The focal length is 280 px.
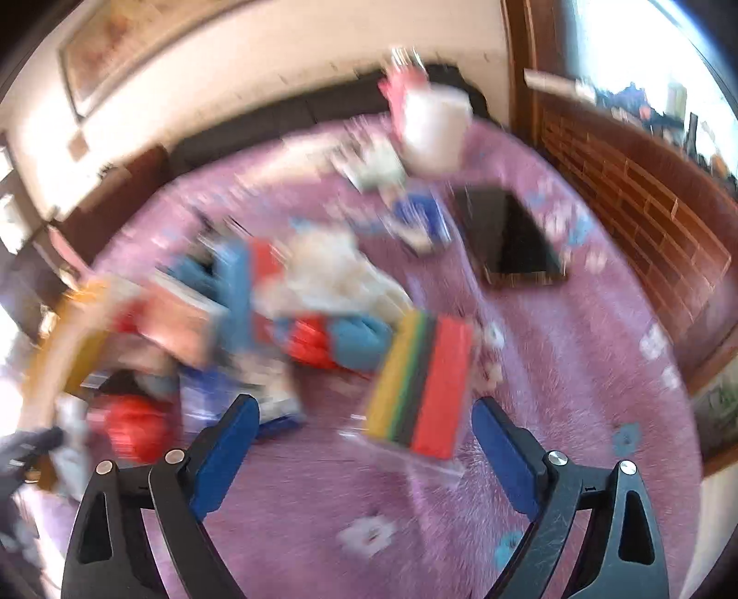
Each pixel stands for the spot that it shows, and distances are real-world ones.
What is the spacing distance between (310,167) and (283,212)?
13.9 centimetres

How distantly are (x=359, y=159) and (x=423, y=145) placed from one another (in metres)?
0.095

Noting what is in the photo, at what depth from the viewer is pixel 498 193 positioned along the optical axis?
26.7 cm

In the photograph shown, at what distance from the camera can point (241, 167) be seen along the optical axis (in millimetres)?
519

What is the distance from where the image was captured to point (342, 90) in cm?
110.5

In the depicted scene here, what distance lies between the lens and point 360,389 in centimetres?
17.0

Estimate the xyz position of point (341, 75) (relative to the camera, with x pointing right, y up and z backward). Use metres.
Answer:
(-0.131, 1.363, -1.148)

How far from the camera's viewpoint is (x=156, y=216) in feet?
1.582

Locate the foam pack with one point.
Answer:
(425, 382)

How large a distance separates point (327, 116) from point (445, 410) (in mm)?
1528

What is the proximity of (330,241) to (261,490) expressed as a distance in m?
0.182

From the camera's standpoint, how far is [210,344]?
17.5 cm

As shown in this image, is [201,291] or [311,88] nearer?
[201,291]

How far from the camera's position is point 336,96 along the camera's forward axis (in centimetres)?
112.6

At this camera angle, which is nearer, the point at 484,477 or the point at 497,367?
the point at 484,477

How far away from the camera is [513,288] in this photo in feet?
0.645

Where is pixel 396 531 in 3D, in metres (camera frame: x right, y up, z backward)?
(0.017, -0.109, -0.113)
